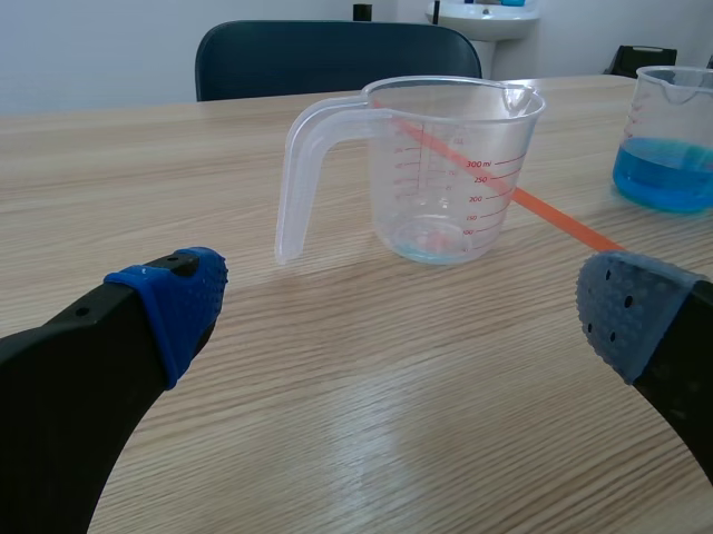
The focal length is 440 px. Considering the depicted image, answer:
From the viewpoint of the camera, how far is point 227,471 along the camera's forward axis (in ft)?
0.48

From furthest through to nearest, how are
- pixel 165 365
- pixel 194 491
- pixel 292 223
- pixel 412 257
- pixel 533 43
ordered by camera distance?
pixel 533 43 → pixel 412 257 → pixel 292 223 → pixel 194 491 → pixel 165 365

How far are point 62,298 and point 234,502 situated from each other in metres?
0.15

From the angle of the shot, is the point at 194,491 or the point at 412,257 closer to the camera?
the point at 194,491

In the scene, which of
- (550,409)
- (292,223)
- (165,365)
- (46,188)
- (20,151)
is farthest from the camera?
(20,151)

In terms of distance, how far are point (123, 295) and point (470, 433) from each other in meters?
0.13

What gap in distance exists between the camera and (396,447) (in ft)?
0.52

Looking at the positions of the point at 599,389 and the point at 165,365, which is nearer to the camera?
the point at 165,365

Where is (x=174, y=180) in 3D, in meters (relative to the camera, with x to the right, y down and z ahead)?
(-0.146, -0.074, 0.344)

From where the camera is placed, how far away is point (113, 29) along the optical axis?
1.46 m

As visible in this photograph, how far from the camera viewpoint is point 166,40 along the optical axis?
1570 mm

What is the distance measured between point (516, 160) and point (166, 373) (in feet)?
0.63

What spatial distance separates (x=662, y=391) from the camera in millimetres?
84

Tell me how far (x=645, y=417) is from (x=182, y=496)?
0.17 metres

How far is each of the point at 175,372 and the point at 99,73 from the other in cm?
180.9

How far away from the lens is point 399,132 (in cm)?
20.2

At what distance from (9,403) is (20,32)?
1803 millimetres

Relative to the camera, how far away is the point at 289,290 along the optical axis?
0.23 m

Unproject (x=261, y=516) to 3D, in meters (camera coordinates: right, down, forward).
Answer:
(-0.031, 0.075, 0.135)

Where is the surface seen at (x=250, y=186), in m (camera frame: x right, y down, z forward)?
(-0.085, -0.069, 0.340)

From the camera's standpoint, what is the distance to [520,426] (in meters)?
0.17

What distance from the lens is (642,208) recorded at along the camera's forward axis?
0.33 m

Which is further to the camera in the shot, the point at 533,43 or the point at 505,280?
the point at 533,43
